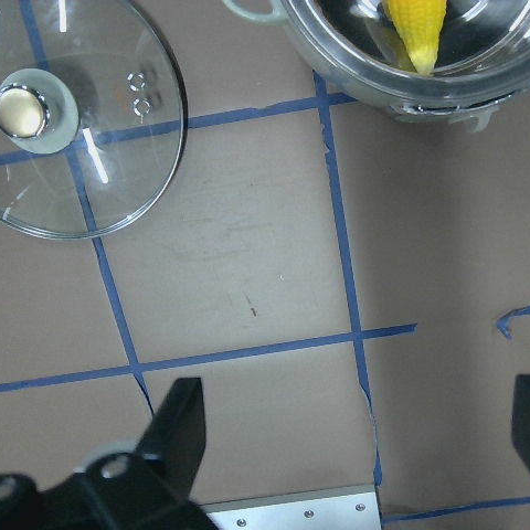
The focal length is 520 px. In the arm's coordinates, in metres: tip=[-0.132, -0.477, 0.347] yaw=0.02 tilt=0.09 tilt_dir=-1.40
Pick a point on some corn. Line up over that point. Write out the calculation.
Corn: at (417, 19)
Spot straight below the gripper: (335, 197)
Error right in the image ≈ 0.059 m
Error up in the image ≈ 0.143 m
Image right, in the arm's axes = (cos(yaw), sin(yaw)) = (cos(0.02), sin(0.02)) = (1.000, 0.020)
Image up, in the arm's axes = (-sin(yaw), cos(yaw)) = (-0.020, 1.000)
Move = error right * image right + error up * image up = 0.059 * (1.000, 0.020) + 0.143 * (-0.020, 1.000) = (0.056, 0.144) m
Target = tip + move = (-0.132, -0.477) + (0.056, 0.144) = (-0.076, -0.333) m
Length of the move = sqrt(0.056^2 + 0.144^2) = 0.155 m
Lined up already (within 0.02 m)? 0.155 >= 0.02, so no
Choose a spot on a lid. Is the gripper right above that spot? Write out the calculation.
Lid: at (72, 120)
Spot straight below the gripper: (335, 197)
Error right in the image ≈ -0.228 m
Error up in the image ≈ 0.077 m
Image right, in the arm's axes = (cos(yaw), sin(yaw)) = (cos(0.02), sin(0.02)) = (1.000, 0.020)
Image up, in the arm's axes = (-sin(yaw), cos(yaw)) = (-0.020, 1.000)
Move = error right * image right + error up * image up = -0.228 * (1.000, 0.020) + 0.077 * (-0.020, 1.000) = (-0.230, 0.072) m
Target = tip + move = (-0.132, -0.477) + (-0.230, 0.072) = (-0.362, -0.405) m
Length of the move = sqrt((-0.230)^2 + 0.072^2) = 0.241 m
Lined up (within 0.02 m)? 0.241 >= 0.02, so no
